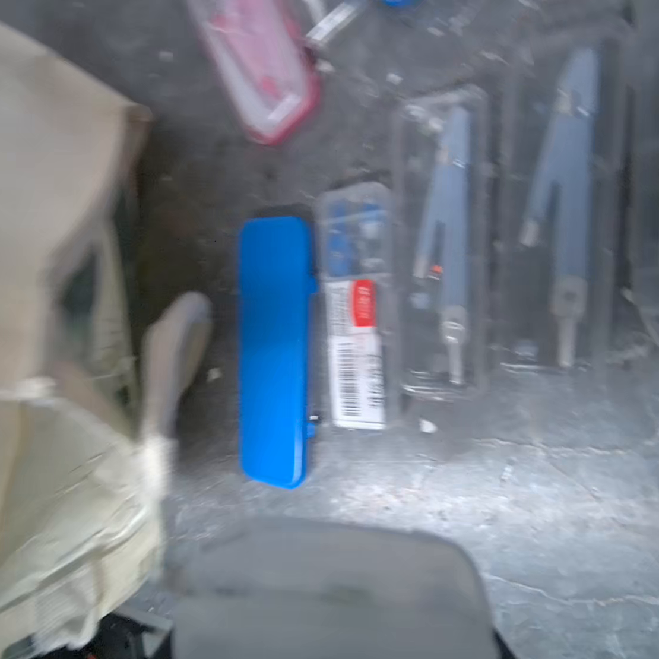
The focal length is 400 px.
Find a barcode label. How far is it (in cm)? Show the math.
Pixel: (355, 342)
Opposite edges: (328, 357), (381, 353)
Size in pixels = sqrt((381 - 328)^2 + (357 - 353)^2) = 53 px
Physical size ≈ 3.5 cm
Depth = focal length * physical size / size in pixels = 400 * 3.5 / 53 = 26.4 cm
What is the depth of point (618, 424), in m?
0.194
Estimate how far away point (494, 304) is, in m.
0.214
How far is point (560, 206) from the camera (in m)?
0.197
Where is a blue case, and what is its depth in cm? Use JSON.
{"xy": [276, 283], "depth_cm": 26.3}
